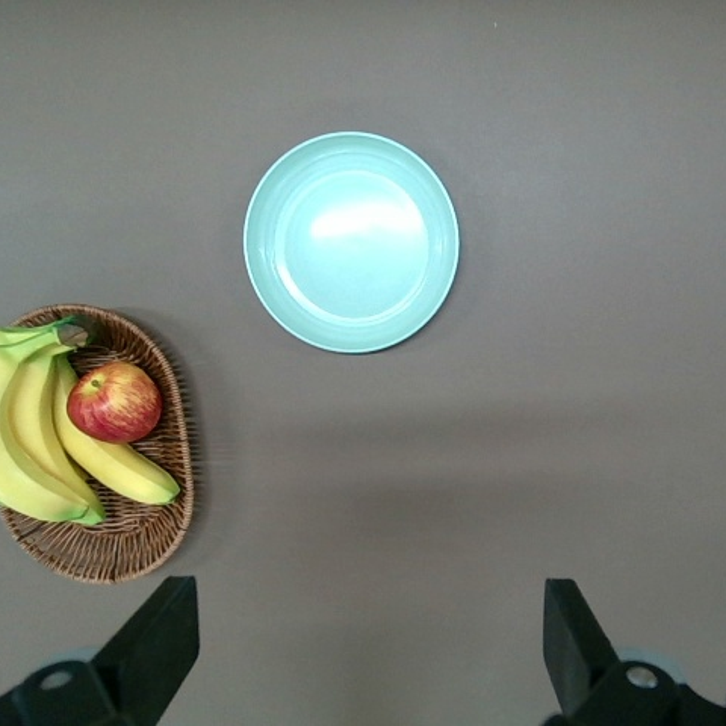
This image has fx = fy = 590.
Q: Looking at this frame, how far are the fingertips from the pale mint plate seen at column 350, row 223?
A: My estimate: 43.8 centimetres.
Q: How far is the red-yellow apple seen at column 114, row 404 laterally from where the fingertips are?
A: 25.5 centimetres left, roughly.
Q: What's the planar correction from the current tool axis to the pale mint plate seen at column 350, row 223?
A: The gripper should go 4.7 centimetres left and 16.5 centimetres up.
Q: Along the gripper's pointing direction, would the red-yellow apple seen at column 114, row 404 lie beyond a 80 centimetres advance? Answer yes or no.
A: No.
